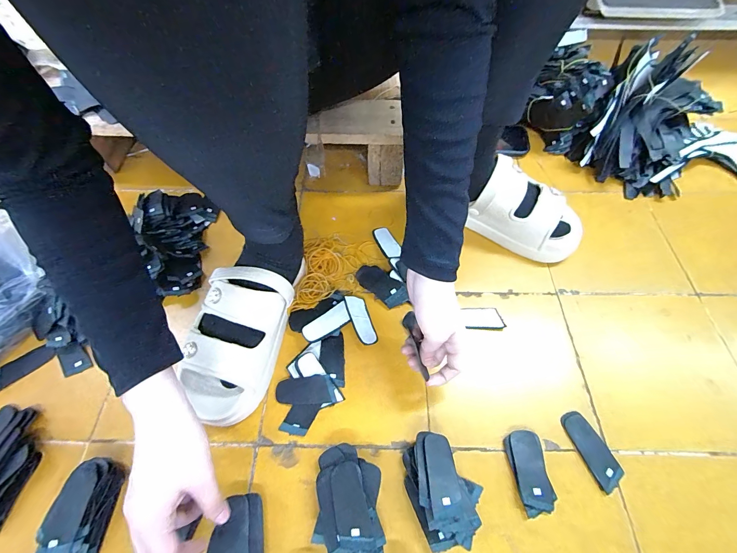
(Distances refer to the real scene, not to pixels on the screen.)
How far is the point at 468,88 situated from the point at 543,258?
11.71 inches

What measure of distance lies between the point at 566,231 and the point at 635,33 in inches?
29.65

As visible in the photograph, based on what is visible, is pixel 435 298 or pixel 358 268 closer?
pixel 435 298

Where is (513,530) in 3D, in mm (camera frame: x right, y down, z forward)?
(148, 259, 326)

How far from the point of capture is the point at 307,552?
32.4 centimetres

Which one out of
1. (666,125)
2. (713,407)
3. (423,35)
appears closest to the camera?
(423,35)

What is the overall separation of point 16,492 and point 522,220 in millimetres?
693

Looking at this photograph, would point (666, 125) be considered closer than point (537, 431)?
No

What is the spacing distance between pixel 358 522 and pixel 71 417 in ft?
1.214

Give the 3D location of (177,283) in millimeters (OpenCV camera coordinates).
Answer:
(-272, 10, 457)

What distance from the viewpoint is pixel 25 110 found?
9.35 inches

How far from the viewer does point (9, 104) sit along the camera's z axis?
0.230 metres

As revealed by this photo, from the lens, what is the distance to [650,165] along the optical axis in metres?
0.547

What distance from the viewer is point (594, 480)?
344 mm

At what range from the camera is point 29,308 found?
0.422m

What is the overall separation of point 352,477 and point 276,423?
0.367 feet

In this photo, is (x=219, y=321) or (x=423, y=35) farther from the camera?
(x=219, y=321)

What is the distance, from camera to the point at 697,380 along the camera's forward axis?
397 mm

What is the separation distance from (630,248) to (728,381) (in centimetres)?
20.8

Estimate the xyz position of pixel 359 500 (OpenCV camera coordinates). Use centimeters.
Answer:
(-0.9, 22.4, 32.0)

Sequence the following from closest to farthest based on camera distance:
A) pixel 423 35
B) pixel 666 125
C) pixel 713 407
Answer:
pixel 423 35, pixel 713 407, pixel 666 125

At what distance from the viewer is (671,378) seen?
39.9cm

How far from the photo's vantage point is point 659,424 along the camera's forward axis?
370mm
